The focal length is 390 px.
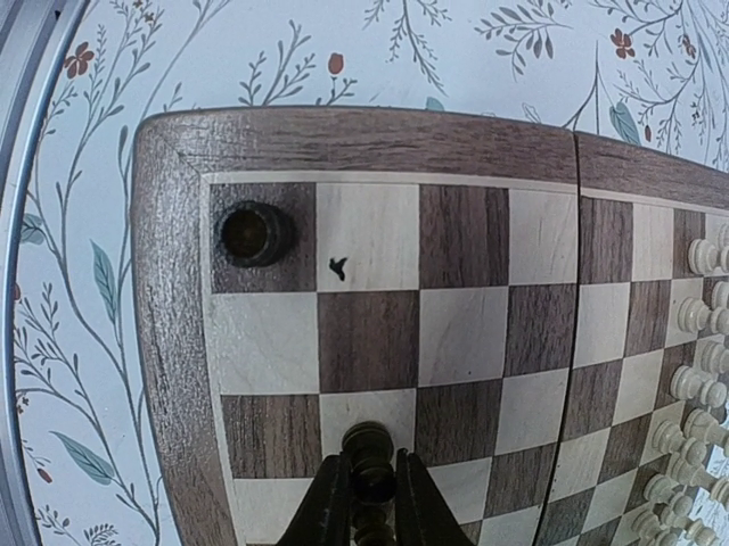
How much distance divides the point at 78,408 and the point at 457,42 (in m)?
0.21

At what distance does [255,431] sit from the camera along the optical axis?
0.11 meters

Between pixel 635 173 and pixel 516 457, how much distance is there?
0.12 m

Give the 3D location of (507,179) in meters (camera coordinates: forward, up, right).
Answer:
(0.114, 0.029, 0.044)

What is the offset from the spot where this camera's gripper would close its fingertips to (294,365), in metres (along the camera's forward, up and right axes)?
(0.015, 0.025, -0.022)

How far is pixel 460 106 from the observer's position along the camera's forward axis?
136mm

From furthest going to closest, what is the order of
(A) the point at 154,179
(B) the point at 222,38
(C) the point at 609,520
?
(C) the point at 609,520, (B) the point at 222,38, (A) the point at 154,179

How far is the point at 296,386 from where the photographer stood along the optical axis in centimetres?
10.9

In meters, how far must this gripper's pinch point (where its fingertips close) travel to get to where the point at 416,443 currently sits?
0.03

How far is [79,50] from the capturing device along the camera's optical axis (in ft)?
0.35

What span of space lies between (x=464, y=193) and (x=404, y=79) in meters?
0.05

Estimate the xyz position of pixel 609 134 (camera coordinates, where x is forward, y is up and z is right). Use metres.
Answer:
(0.149, 0.063, 0.113)

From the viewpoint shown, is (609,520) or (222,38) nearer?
(222,38)

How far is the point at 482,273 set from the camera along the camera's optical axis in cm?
11.5

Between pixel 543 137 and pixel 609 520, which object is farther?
pixel 609 520

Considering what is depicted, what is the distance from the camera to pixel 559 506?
0.13 metres

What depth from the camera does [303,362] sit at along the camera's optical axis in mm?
109

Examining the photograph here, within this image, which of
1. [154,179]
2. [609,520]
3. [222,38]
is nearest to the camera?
[154,179]

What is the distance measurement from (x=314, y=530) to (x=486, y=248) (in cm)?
9.0

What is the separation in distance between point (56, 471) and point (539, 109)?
0.26 meters

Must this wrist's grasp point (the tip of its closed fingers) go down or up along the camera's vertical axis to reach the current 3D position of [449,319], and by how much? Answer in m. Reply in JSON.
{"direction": "up", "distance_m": 0.038}

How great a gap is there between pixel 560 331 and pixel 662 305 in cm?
5.9

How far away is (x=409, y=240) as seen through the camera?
111 millimetres

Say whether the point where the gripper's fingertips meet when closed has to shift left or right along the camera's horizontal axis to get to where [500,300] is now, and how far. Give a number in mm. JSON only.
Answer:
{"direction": "right", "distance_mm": 41}

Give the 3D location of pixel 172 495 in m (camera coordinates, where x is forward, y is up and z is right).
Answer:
(0.106, -0.077, -0.066)

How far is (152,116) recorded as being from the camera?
0.318ft
